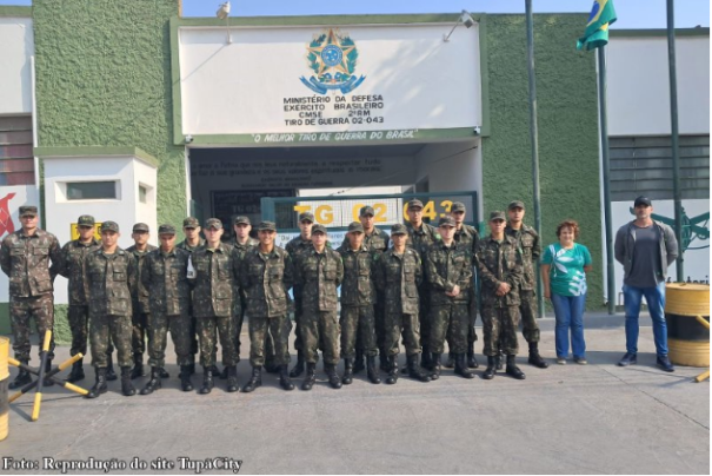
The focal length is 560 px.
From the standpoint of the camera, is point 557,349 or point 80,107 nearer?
point 557,349

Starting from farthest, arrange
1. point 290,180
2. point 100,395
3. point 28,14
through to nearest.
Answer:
1. point 290,180
2. point 28,14
3. point 100,395

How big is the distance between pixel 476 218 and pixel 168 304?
17.7ft

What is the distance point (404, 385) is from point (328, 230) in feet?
12.1

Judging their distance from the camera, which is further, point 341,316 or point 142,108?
point 142,108

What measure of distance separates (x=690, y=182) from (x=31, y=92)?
10854 millimetres

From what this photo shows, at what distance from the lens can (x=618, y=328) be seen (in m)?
8.12

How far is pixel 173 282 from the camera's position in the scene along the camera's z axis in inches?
223

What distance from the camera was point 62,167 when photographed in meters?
7.77

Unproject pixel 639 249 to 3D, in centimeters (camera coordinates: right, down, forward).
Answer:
(312, 12, 619)

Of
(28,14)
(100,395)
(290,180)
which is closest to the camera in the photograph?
(100,395)

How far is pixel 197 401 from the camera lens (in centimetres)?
541

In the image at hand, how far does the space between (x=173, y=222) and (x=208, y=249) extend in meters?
3.44

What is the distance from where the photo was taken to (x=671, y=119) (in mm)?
8586

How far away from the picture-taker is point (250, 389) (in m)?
5.62

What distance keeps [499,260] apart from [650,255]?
1.70 meters

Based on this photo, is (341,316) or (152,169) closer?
(341,316)

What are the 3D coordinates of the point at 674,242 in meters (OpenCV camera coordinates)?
(3.50, 0.05, 6.16)

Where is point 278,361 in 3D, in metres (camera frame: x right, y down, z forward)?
(-0.79, 1.26, 5.74)

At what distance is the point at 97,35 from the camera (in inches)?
343

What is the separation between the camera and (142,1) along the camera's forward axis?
28.8 ft

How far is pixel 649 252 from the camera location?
6133mm

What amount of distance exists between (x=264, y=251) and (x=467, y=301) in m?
2.21
